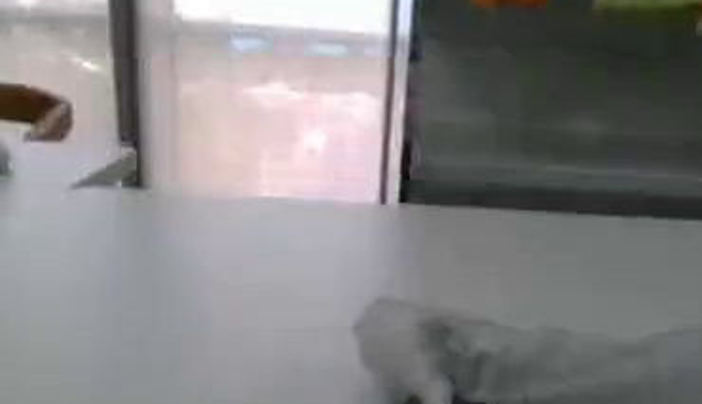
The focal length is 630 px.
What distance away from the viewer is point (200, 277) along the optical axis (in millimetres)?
420

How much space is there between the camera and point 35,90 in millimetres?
1603

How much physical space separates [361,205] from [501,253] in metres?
0.16

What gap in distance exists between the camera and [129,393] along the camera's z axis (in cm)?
28.2

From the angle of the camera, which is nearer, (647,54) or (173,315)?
(173,315)

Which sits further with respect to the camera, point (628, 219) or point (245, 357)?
point (628, 219)

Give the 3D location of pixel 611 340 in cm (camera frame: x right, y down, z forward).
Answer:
(15.0, 8.0, 34.5)

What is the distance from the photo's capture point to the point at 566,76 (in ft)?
4.82

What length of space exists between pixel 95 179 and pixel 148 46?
3.708 feet

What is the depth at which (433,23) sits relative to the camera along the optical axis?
4.755ft

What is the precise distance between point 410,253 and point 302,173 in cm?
129.5

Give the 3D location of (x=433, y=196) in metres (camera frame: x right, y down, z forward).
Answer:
(0.197, -0.011, 1.480)

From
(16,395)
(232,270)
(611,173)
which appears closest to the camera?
(16,395)

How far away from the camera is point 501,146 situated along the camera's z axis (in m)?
1.29

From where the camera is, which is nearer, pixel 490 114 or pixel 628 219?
pixel 628 219

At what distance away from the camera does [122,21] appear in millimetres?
1692

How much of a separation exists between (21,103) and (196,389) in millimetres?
1532

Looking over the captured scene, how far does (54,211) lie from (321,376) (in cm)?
34.5

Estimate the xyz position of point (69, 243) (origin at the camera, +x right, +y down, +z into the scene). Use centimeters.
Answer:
(-20.4, 3.1, 46.9)

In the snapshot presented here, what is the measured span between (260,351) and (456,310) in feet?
0.42

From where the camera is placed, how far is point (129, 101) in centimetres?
173.4

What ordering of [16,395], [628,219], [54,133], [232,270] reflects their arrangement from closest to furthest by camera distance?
1. [16,395]
2. [232,270]
3. [628,219]
4. [54,133]

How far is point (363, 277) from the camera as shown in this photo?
1.418 feet
